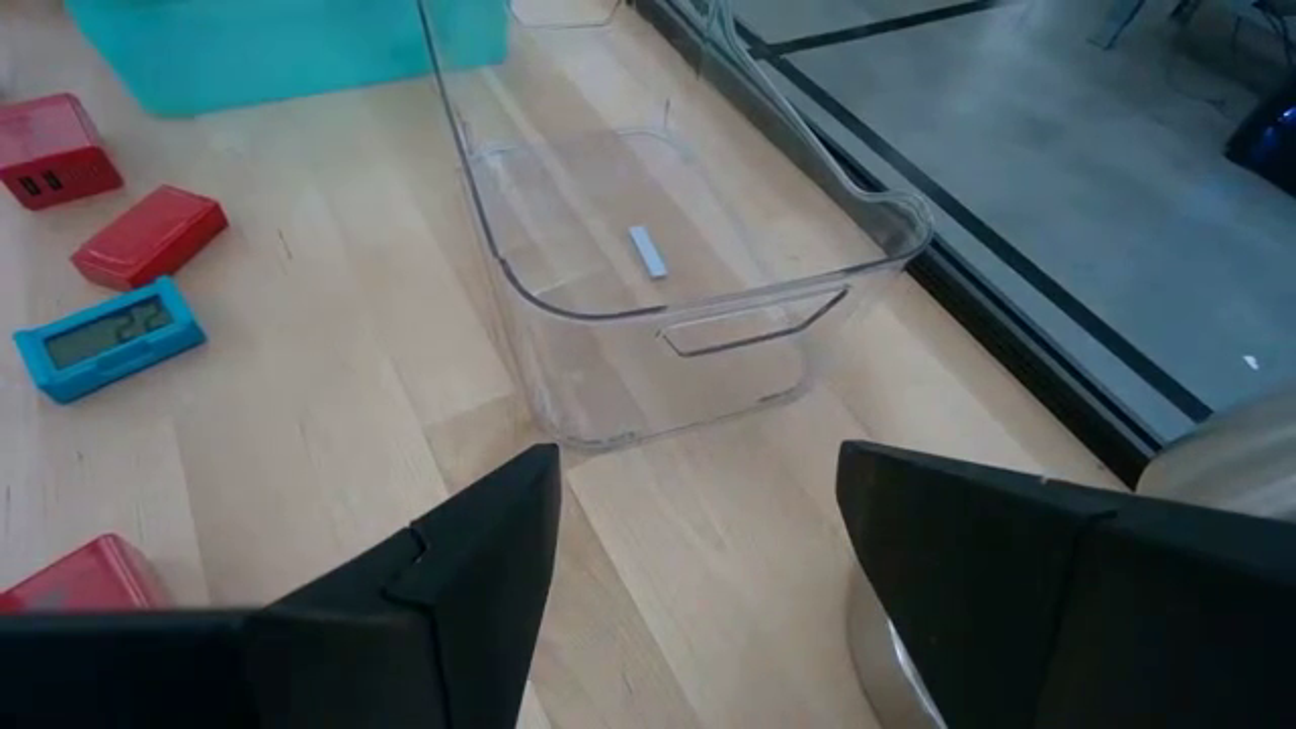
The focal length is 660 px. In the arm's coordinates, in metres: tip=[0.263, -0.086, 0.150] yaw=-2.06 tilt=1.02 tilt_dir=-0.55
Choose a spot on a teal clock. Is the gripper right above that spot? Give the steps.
Teal clock: at (108, 337)
Spot straight below the gripper: (629, 689)
Gap right in the image ≈ -0.238 m
Gap up in the image ≈ 0.136 m
Image right, in the arm's axes = (cos(yaw), sin(yaw)) = (cos(-2.06), sin(-2.06)) = (-0.470, -0.883)
Image up, in the arm's axes = (-sin(yaw), cos(yaw)) = (0.883, -0.470)
Move = gap right × image right + gap up × image up = -0.238 × (-0.470, -0.883) + 0.136 × (0.883, -0.470) = (0.232, 0.146) m
Goal = tip + move = (0.263, -0.086) + (0.232, 0.146) = (0.495, 0.060) m
Distance to move = √(0.232² + 0.146²) = 0.274 m
Lined up (within 0.02 m)? 0.274 ≥ 0.02, so no
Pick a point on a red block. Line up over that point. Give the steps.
Red block: at (148, 231)
Spot straight below the gripper: (629, 689)
Gap right in the image ≈ -0.245 m
Gap up in the image ≈ 0.199 m
Image right, in the arm's axes = (cos(yaw), sin(yaw)) = (cos(-2.06), sin(-2.06)) = (-0.470, -0.883)
Image up, in the arm's axes = (-sin(yaw), cos(yaw)) = (0.883, -0.470)
Move = gap right × image right + gap up × image up = -0.245 × (-0.470, -0.883) + 0.199 × (0.883, -0.470) = (0.291, 0.123) m
Goal = tip + move = (0.263, -0.086) + (0.291, 0.123) = (0.554, 0.037) m
Distance to move = √(0.291² + 0.123²) = 0.316 m
Already lined up (within 0.02 m)? 0.316 ≥ 0.02, so no
